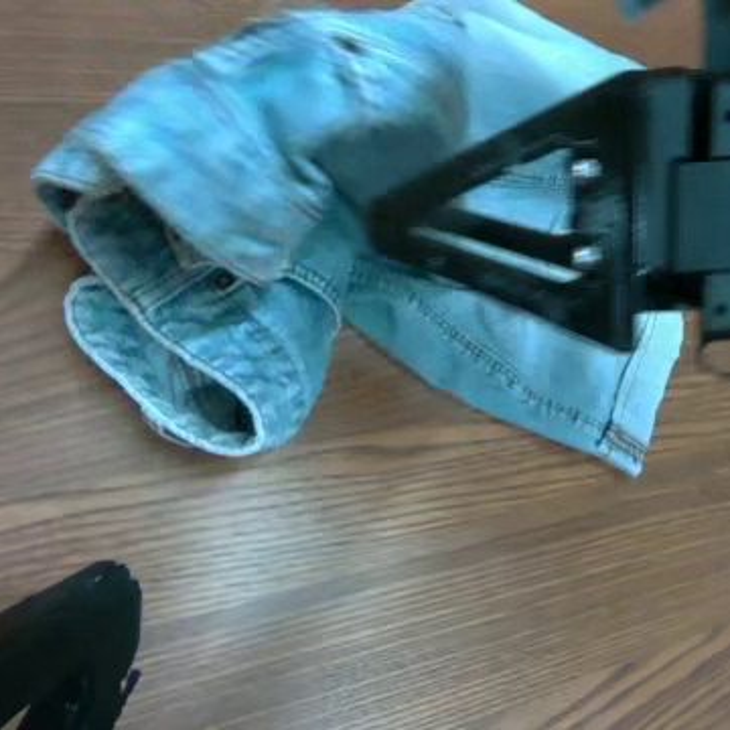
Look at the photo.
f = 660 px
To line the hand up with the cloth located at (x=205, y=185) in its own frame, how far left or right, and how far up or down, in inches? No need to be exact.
4 in left; 1 in up.
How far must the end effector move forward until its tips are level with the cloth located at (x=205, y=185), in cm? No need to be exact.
About 18 cm.
